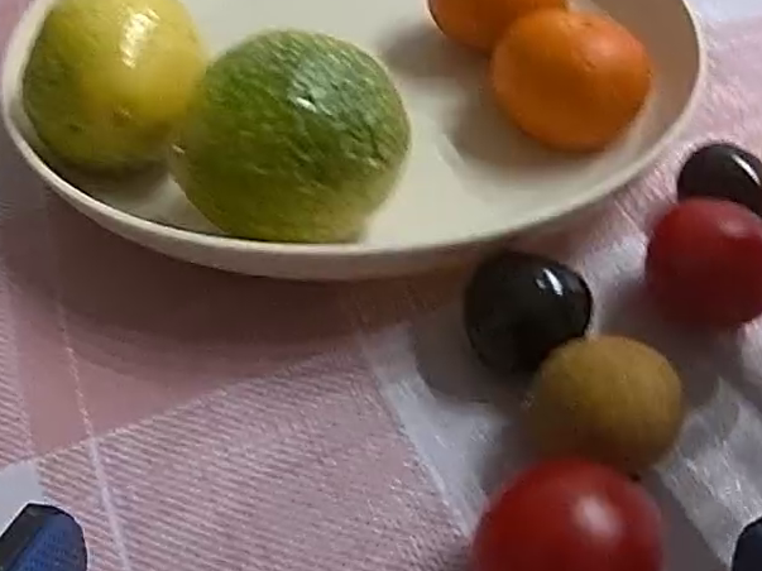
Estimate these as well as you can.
If the two objects switched spots, which would shift left in the camera's view, the yellow fruit at pixel (110, 72) or the brown longan?
Answer: the brown longan
From which side should air be blown at the brown longan to move it away from the photo's middle, left or right?
Answer: left
Should the operator aim the camera further right or left to frame the yellow fruit at pixel (110, 72) in the middle?
Answer: left
Rejecting the object shown lower in the frame, which of the brown longan or the yellow fruit at pixel (110, 72) would be chosen?
Answer: the yellow fruit
